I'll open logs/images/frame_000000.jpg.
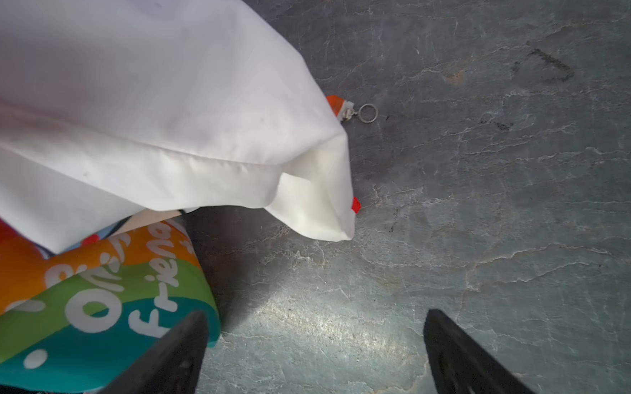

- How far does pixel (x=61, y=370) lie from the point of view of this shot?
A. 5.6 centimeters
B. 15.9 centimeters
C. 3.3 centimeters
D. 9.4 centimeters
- B.
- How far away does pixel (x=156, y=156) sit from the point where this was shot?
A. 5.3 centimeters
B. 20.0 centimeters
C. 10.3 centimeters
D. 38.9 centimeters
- C.
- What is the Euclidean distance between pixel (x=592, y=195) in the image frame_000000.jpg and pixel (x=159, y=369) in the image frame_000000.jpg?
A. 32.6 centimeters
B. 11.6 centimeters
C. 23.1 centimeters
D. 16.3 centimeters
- A.
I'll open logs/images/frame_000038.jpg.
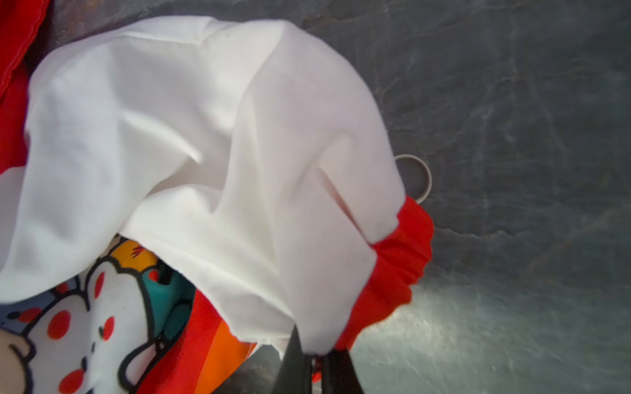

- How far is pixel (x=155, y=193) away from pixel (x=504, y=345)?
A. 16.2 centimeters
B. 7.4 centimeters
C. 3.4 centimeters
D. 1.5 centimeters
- A.
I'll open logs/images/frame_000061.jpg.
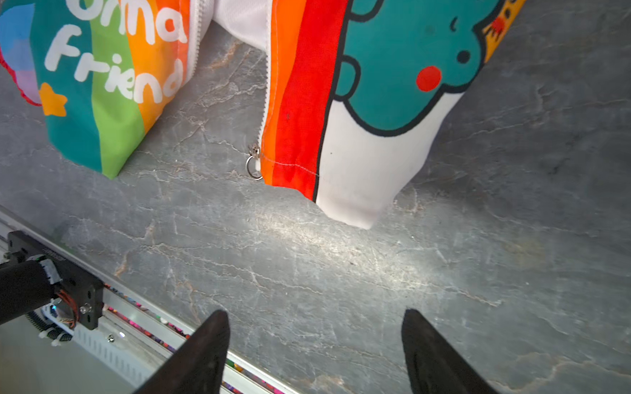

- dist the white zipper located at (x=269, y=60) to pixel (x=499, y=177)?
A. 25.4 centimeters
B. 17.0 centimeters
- B.
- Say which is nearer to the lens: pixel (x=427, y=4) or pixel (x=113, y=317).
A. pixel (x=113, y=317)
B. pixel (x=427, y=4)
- B.
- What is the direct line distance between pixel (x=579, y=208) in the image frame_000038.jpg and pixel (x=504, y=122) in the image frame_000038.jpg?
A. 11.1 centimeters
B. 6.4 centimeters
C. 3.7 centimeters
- C.
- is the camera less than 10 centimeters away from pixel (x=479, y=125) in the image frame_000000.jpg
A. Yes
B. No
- B.
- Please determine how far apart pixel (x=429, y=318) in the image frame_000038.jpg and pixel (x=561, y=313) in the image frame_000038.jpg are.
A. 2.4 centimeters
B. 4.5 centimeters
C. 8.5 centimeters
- B.
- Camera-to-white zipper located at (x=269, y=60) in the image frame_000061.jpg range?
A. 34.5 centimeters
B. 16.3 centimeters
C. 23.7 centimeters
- B.
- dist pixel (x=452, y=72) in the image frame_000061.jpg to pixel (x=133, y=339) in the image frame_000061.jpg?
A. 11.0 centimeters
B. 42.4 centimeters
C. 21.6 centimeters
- B.
